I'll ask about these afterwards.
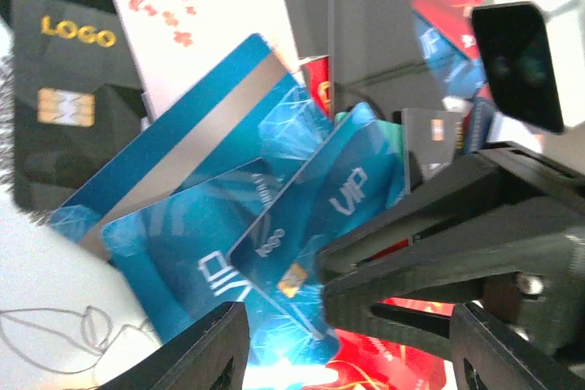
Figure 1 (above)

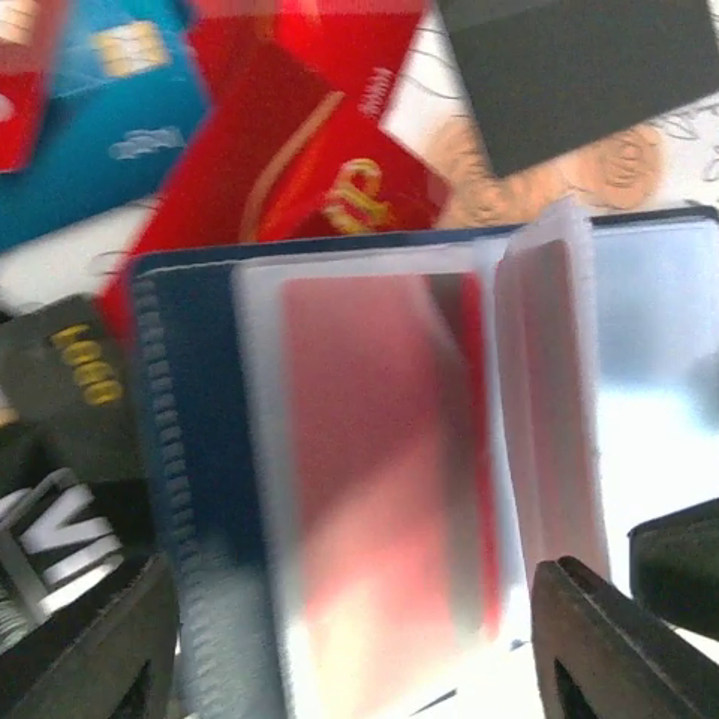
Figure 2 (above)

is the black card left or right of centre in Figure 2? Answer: right
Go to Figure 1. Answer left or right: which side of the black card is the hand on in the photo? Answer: right
